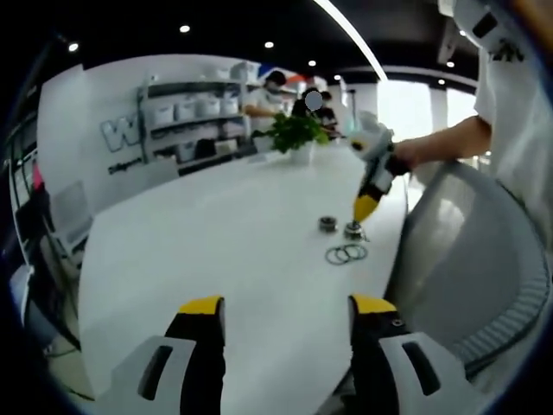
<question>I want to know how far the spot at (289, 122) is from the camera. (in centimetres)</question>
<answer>93.5 centimetres</answer>
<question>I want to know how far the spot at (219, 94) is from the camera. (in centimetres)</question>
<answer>247.0 centimetres</answer>
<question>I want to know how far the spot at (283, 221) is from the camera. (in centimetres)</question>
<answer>43.4 centimetres</answer>
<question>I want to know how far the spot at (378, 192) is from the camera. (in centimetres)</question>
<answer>26.4 centimetres</answer>
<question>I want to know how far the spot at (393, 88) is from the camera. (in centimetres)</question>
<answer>355.1 centimetres</answer>
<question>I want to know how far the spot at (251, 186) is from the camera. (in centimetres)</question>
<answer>71.0 centimetres</answer>
